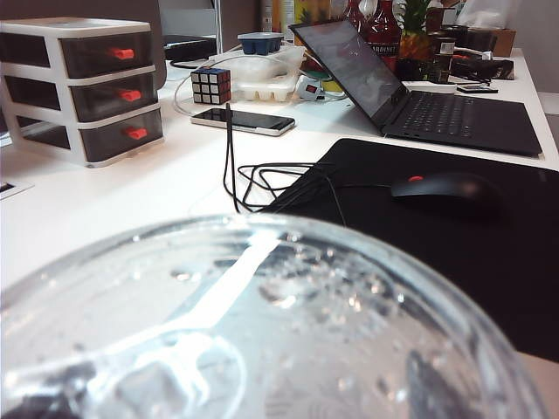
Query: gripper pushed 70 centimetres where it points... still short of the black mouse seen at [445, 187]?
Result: No
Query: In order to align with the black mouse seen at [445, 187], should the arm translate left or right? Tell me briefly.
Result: Looks like right.
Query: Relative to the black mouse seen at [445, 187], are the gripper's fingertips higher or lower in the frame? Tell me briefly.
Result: The gripper's fingertips are lower in the frame.
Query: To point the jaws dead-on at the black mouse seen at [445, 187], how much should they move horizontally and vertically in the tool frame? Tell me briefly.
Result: The gripper should go 16.4 centimetres right and 9.1 centimetres down.
